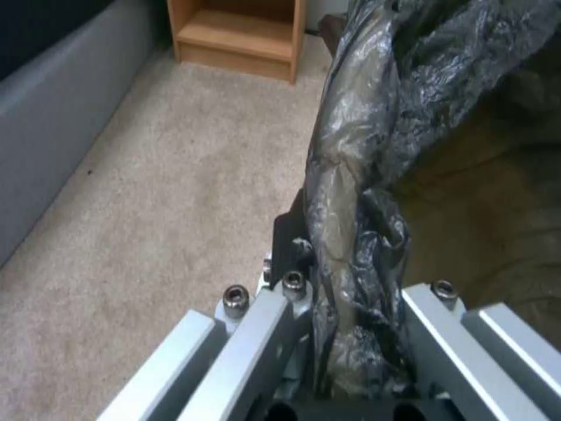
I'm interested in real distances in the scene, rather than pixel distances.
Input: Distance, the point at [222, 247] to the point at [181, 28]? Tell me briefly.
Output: I'd say 62.3 centimeters.
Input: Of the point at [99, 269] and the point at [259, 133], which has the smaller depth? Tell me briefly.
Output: It's the point at [99, 269].
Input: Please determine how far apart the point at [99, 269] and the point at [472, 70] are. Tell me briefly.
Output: 57.5 centimeters or so.
